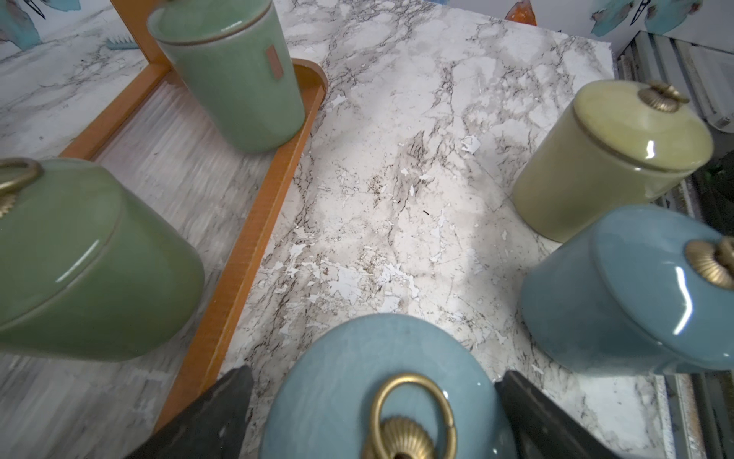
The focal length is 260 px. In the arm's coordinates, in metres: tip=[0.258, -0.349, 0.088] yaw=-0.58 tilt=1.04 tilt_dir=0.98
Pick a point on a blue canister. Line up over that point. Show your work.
Blue canister: pixel (628, 298)
Spot straight below the gripper: (370, 379)
Error right in the picture ≈ 0.115 m
Error up in the picture ≈ 0.030 m
Picture right, in the arm's axes = (cos(yaw), sin(yaw)) = (cos(-0.58), sin(-0.58)) = (0.836, -0.548)
Picture up, in the arm's axes = (-sin(yaw), cos(yaw)) = (0.548, 0.836)
Move = error right × picture right + error up × picture up = 0.115 × (0.836, -0.548) + 0.030 × (0.548, 0.836) = (0.113, -0.038) m
New position = tip + move = (0.258, -0.349) + (0.113, -0.038) = (0.371, -0.387) m
Length of the move = √(0.113² + (-0.038)²) = 0.119 m
Lined up before the move (within 0.02 m)? 0.119 ≥ 0.02, so no
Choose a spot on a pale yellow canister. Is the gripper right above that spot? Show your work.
Pale yellow canister: pixel (628, 140)
Spot straight below the gripper: (370, 379)
Error right in the picture ≈ 0.143 m
Error up in the picture ≈ 0.110 m
Picture right, in the arm's axes = (cos(yaw), sin(yaw)) = (cos(-0.58), sin(-0.58)) = (0.836, -0.548)
Picture up, in the arm's axes = (-sin(yaw), cos(yaw)) = (0.548, 0.836)
Move = error right × picture right + error up × picture up = 0.143 × (0.836, -0.548) + 0.110 × (0.548, 0.836) = (0.180, 0.014) m
New position = tip + move = (0.258, -0.349) + (0.180, 0.014) = (0.438, -0.335) m
Length of the move = √(0.180² + 0.014²) = 0.181 m
Lined up (within 0.02 m)? 0.181 ≥ 0.02, so no
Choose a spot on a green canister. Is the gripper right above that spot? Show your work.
Green canister: pixel (220, 39)
Spot straight below the gripper: (370, 379)
Error right in the picture ≈ -0.087 m
Error up in the picture ≈ 0.158 m
Picture right, in the arm's axes = (cos(yaw), sin(yaw)) = (cos(-0.58), sin(-0.58)) = (0.836, -0.548)
Picture up, in the arm's axes = (-sin(yaw), cos(yaw)) = (0.548, 0.836)
Move = error right × picture right + error up × picture up = -0.087 × (0.836, -0.548) + 0.158 × (0.548, 0.836) = (0.014, 0.180) m
New position = tip + move = (0.258, -0.349) + (0.014, 0.180) = (0.272, -0.169) m
Length of the move = √(0.014² + 0.180²) = 0.181 m
Lined up (within 0.02 m)? 0.181 ≥ 0.02, so no
